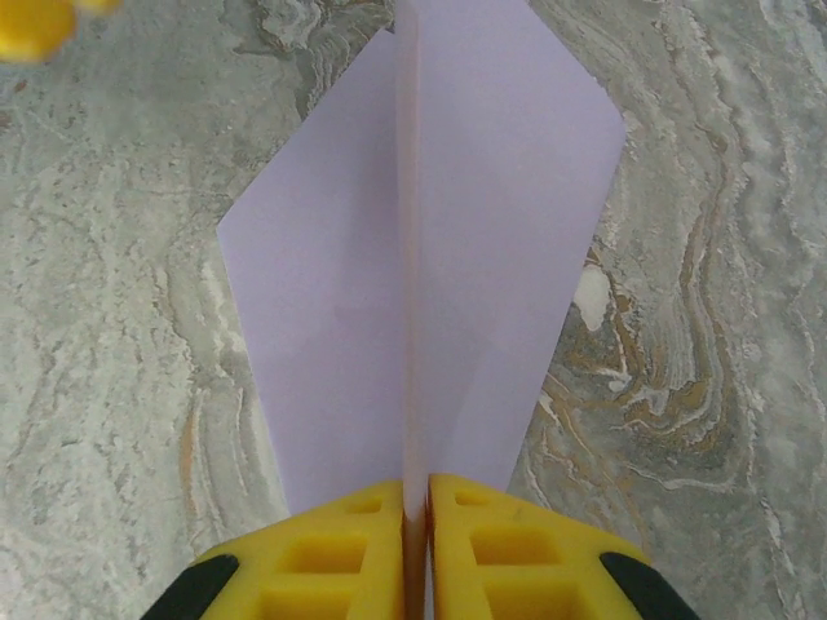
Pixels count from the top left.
Relative to the jaws, the side-to-side position of the paper @ (x=411, y=304) is 2 millimetres left.
In the wrist camera image, the vertical offset of the paper @ (x=411, y=304) from the gripper's pointing line is 17 millimetres up.
Ignoring sideways offset, the paper @ (x=411, y=304) is ahead of the fingertips along the tool axis by 52 millimetres.
